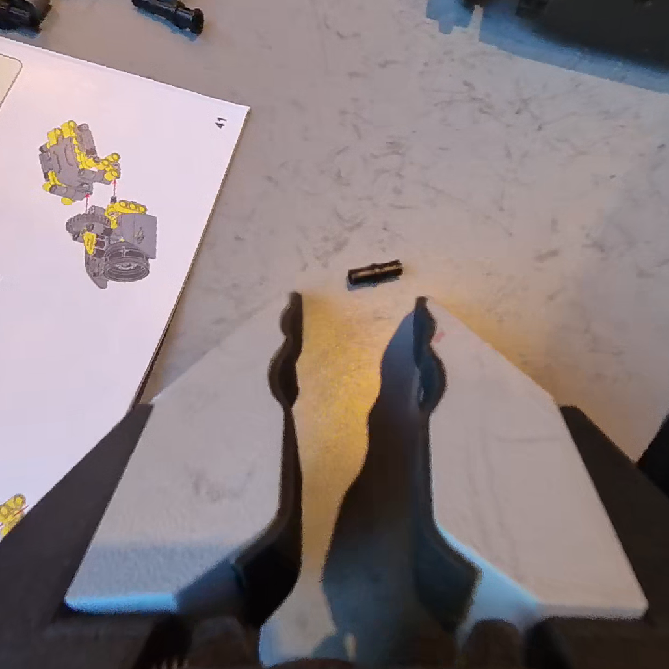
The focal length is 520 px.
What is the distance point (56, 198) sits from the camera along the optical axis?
0.526 feet

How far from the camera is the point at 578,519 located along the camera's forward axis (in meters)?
0.071

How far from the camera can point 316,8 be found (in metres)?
0.191

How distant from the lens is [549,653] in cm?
5.9

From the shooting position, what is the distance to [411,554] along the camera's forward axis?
0.137m

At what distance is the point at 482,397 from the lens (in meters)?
0.094

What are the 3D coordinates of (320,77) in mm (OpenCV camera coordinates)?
(-4, -87, 182)

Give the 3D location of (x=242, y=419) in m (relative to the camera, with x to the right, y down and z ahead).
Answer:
(-0.016, 0.015, 0.091)

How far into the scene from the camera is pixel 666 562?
6.5 centimetres

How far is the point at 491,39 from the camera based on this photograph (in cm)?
19.2

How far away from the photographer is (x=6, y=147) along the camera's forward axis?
16.4 cm

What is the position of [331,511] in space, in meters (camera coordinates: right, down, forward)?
(0.000, 0.048, 0.139)
